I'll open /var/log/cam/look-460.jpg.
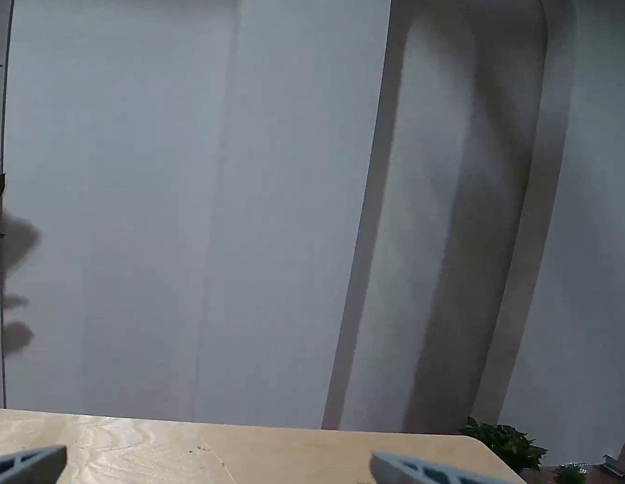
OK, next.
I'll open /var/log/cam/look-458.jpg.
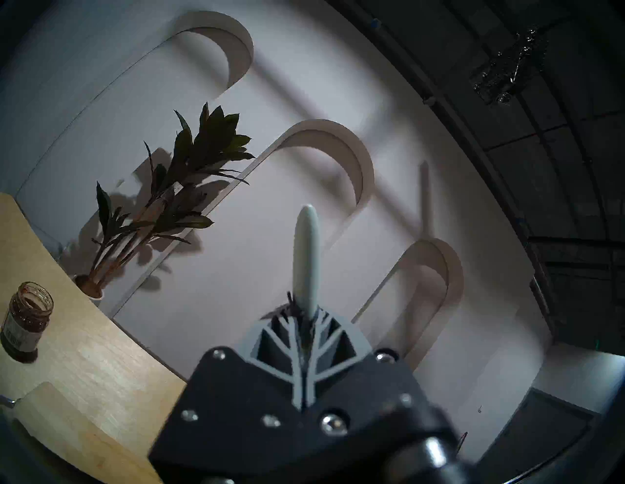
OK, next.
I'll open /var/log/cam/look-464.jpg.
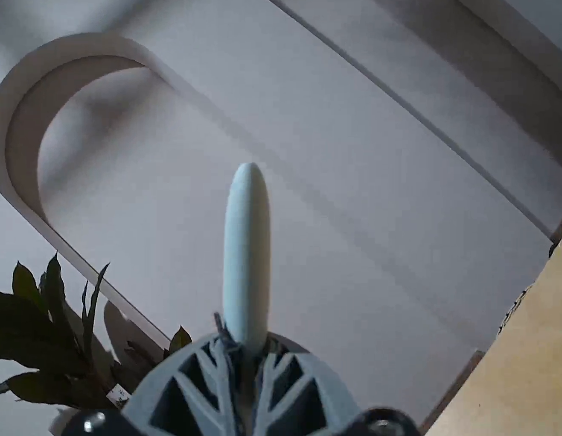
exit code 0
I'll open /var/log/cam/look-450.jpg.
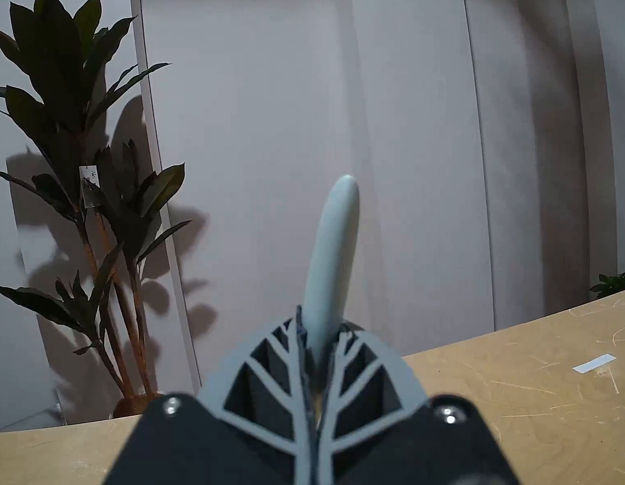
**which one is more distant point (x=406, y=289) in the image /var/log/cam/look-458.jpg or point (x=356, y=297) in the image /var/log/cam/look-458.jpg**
point (x=406, y=289) in the image /var/log/cam/look-458.jpg

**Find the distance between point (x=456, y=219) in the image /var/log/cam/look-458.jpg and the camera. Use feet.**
6.7

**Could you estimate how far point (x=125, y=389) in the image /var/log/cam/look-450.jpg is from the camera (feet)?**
4.3

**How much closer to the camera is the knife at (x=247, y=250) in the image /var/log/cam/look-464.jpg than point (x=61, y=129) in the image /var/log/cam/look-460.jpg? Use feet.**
4.8

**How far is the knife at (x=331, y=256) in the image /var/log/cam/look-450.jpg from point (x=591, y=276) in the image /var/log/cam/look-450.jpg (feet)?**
8.1

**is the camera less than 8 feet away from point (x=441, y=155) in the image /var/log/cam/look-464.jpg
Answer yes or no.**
Yes

